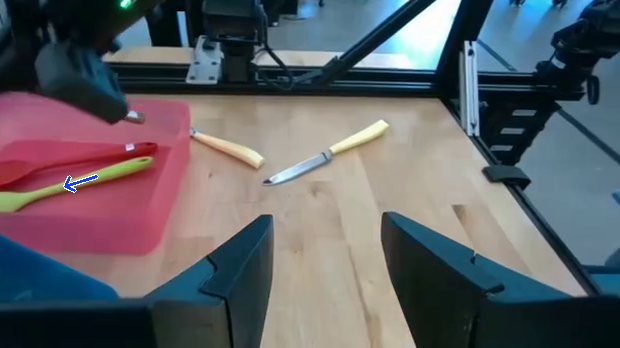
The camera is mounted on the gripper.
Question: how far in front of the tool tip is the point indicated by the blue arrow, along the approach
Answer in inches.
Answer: 9.6 inches.

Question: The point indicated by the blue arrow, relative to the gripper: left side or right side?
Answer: Left.

